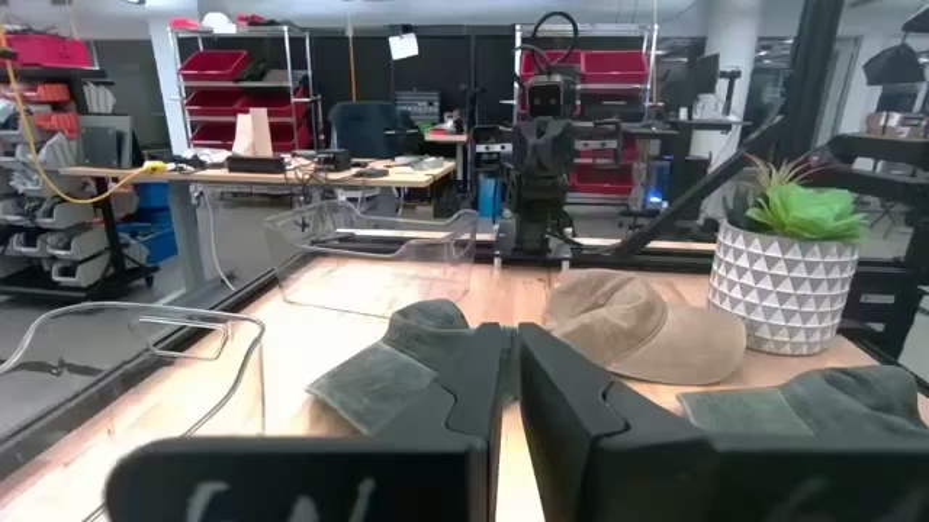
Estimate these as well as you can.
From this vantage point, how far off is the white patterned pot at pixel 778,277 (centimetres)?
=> 47.5 cm
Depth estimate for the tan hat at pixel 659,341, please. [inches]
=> 17.9 in
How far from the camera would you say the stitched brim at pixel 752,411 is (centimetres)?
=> 36.2 cm
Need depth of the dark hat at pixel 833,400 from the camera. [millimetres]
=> 362 mm
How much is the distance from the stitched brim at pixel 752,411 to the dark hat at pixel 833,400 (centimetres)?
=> 6.4 cm
